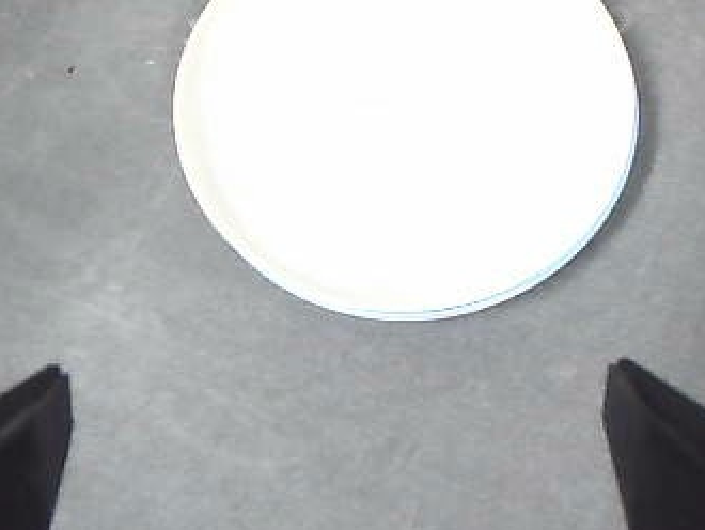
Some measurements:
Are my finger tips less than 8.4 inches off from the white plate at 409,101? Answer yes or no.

No.

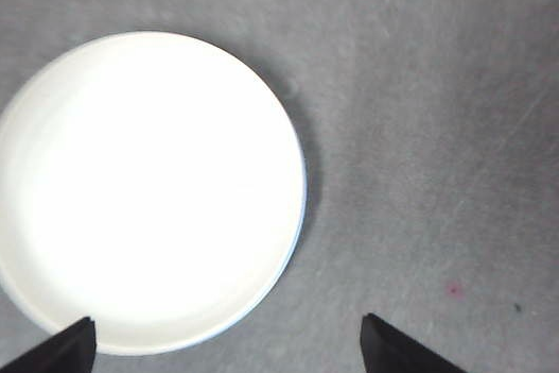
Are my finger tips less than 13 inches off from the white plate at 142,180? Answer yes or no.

Yes.

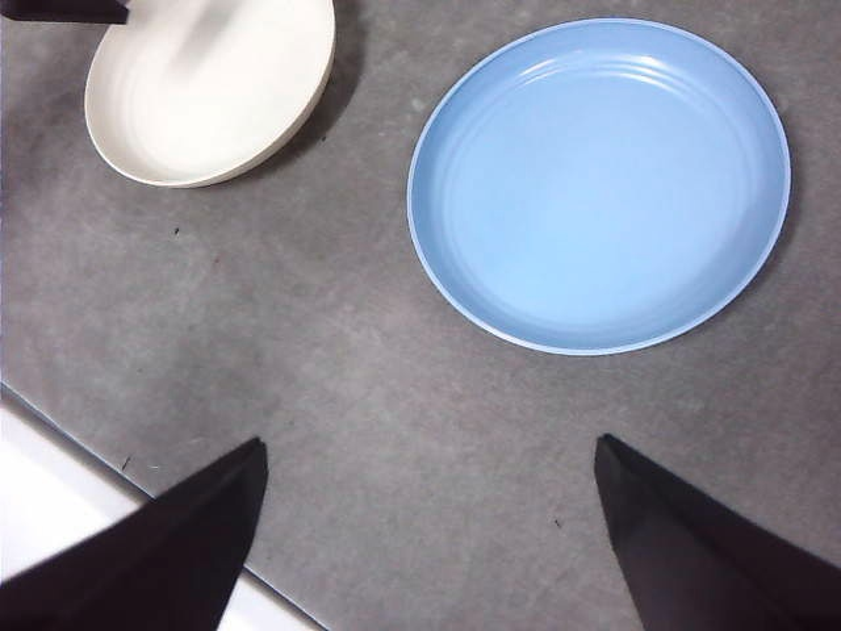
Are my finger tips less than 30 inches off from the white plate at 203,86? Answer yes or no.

Yes.

